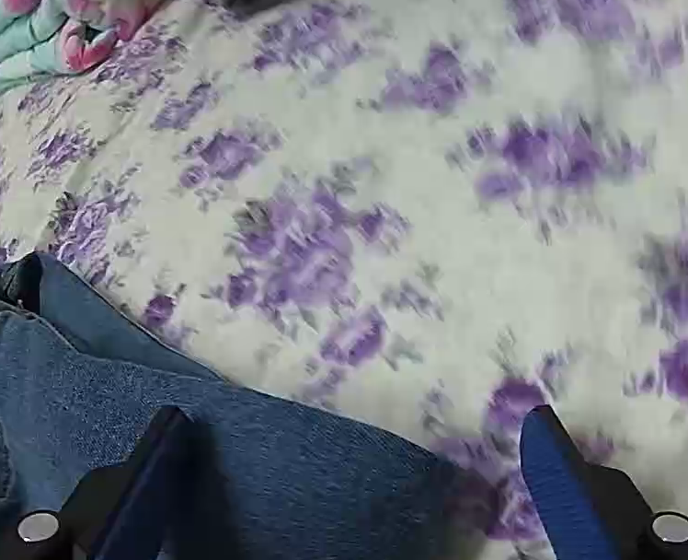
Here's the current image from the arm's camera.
Measured from the camera, the spot at 248,94 is 0.297m away.
From the viewpoint of this photo, the spot at 106,44 is 0.409m away.
The nearer to the camera, of the spot at 562,146 and the spot at 605,368, is the spot at 605,368.
